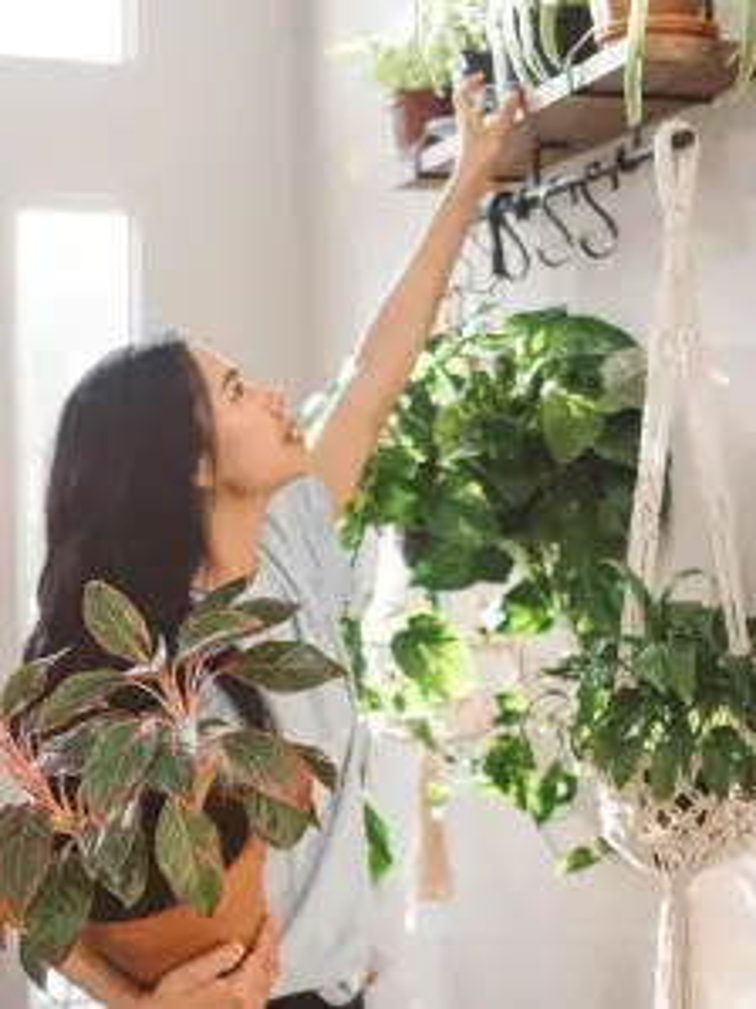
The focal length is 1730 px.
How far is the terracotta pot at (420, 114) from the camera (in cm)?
230.0
